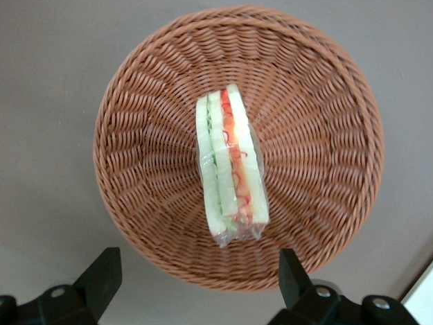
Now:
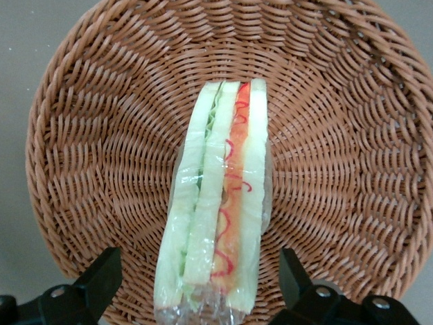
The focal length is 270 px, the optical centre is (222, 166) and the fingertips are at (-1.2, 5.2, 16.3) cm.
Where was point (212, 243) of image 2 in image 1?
[233, 192]
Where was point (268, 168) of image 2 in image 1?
[253, 138]
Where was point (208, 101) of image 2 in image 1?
[203, 111]
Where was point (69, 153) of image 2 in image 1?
[124, 177]
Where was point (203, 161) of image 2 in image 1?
[212, 148]
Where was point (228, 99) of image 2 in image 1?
[216, 104]
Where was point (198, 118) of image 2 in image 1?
[201, 124]
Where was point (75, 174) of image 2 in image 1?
[132, 190]
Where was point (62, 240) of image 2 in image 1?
[138, 235]
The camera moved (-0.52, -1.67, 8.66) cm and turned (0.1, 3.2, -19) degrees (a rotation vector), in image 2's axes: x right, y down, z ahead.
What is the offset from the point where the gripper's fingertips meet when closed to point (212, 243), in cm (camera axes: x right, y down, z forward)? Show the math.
Same point in image 1: (233, 192)
Lens distortion: small
Without the rotation = (233, 192) rotated by (-0.1, -3.2, 19) degrees = (209, 192)
Disparity in y = 192 − 243 = -51 px
Pixels from centre = 192 − 166 = 26 px
Depth = (focal length × move down − pixels from centre × move ahead) / disparity = (270 × (-1.67) − 26 × 8.66) / (-51) = (-450.9 − 225.16) / (-51) = -676.06 / (-51) = 13.3 cm
Right of the camera = (x − centre x) × depth / focal length = (212 − 222) × 13.3 / 270 = -0.5 cm
Down from the camera = (y − centre y) × depth / focal length = (243 − 166) × 13.3 / 270 = 3.8 cm
Offset = (right, down, depth) − fingertips = (-0.5, 3.8, 13.3) − (-1.2, 5.2, 16.3) = (0.7, -1.4, -3.0) cm
Between the fingers? no
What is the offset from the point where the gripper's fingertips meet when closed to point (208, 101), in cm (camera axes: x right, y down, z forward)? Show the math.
Same point in image 1: (203, 111)
Lens distortion: small
Without the rotation = (203, 111) rotated by (-0.1, -3.2, 19) degrees = (207, 106)
Disparity in y = 106 − 101 = 5 px, too small to triangulate
Depth ≈ 17.6 cm
Right of the camera = (x − centre x) × depth / focal length = (208 − 222) × 17.6 / 270 = -0.9 cm
Down from the camera = (y − centre y) × depth / focal length = (101 − 166) × 17.6 / 270 = -4.2 cm
Offset = (right, down, depth) − fingertips = (-0.9, -4.2, 17.6) − (-1.2, 5.2, 16.3) = (0.3, -9.4, 1.3) cm
Between the fingers? no
